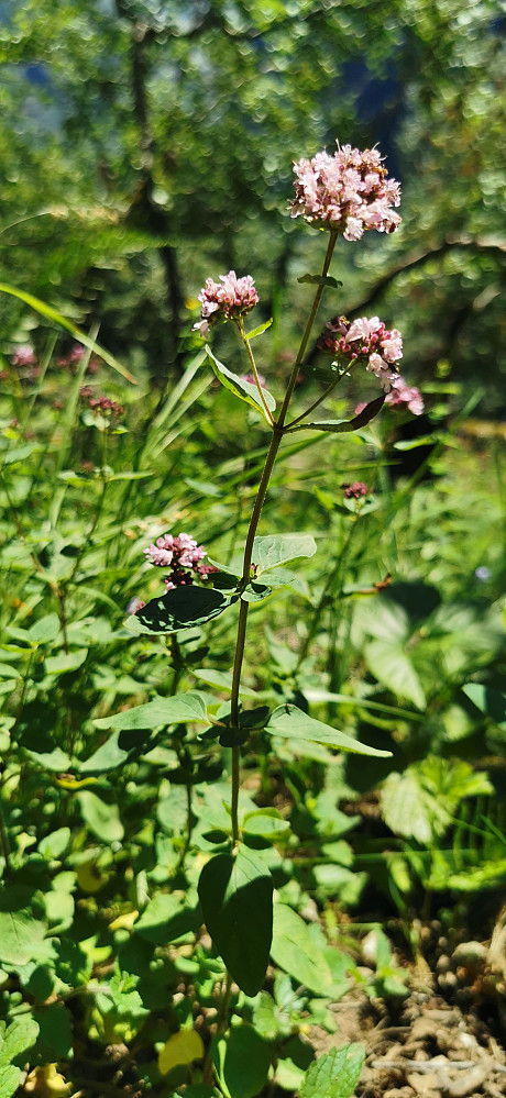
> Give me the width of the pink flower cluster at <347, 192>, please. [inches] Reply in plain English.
For the pink flower cluster at <347, 192>, the width is 1.0 in.
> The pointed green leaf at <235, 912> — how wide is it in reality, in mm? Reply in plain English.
The real width of the pointed green leaf at <235, 912> is roughly 16 mm.
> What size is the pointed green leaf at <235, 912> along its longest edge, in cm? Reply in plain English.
The longest side of the pointed green leaf at <235, 912> is approximately 3.3 cm.
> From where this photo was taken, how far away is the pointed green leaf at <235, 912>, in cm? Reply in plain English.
The estimated depth of the pointed green leaf at <235, 912> from the camera is 19.2 cm.
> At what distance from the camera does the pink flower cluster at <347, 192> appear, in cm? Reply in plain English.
The z-distance from the camera to the pink flower cluster at <347, 192> is 18.9 cm.
